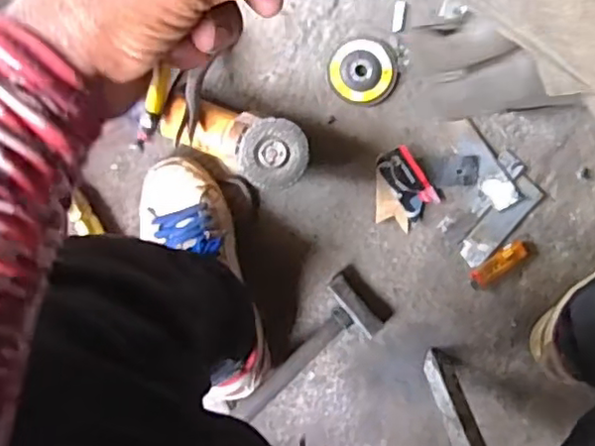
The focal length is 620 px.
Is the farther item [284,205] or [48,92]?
[284,205]

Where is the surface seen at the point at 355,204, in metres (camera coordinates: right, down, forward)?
(0.073, -0.023, 0.767)

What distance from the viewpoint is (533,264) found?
74.0 cm

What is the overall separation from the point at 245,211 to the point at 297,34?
0.757 ft

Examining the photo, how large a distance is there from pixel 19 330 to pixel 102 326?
4.69 inches

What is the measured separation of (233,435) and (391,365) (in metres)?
0.38

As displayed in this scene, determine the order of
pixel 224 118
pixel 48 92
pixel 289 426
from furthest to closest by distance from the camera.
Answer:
pixel 289 426 → pixel 224 118 → pixel 48 92

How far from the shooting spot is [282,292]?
79.4cm

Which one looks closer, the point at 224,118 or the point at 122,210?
the point at 224,118

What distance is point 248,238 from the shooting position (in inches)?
31.11

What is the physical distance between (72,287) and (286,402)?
1.543ft

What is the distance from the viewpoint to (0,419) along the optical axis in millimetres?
262

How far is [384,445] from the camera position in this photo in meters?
0.78

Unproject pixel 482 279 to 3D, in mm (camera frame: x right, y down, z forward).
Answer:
(226, 70, 742)

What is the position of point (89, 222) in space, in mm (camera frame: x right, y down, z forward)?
(-246, -3, 801)

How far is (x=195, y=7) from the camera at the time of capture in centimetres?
25.9

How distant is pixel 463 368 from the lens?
76.1 cm

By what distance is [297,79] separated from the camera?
770 millimetres

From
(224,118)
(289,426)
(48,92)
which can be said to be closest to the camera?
(48,92)

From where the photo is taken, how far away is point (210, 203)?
2.451 feet

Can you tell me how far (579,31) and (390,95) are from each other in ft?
1.81

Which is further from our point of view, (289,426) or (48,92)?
(289,426)

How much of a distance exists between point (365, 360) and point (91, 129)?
1.886 feet
